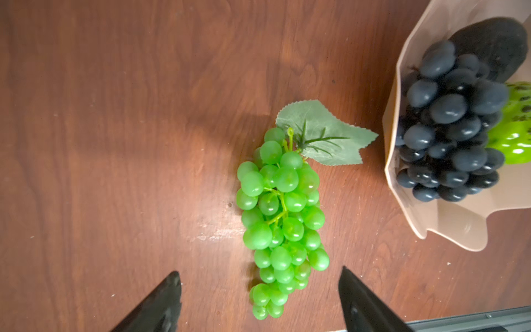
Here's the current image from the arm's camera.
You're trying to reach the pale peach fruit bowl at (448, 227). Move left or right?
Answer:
The answer is right.
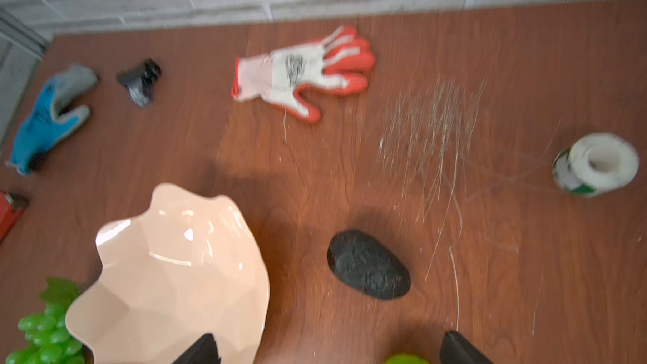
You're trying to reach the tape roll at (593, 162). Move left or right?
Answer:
The answer is right.
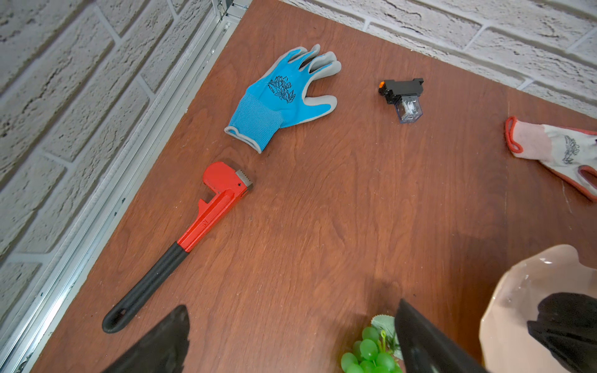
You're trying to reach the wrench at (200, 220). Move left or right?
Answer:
The answer is left.
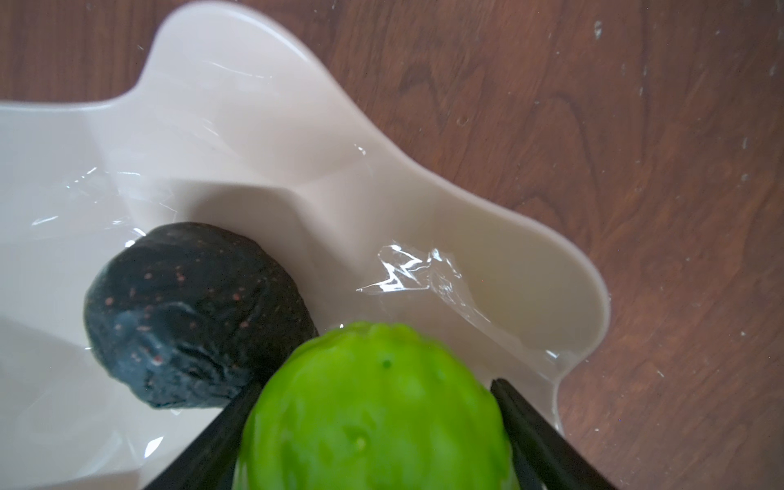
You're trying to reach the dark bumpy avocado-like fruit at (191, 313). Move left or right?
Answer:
The answer is left.
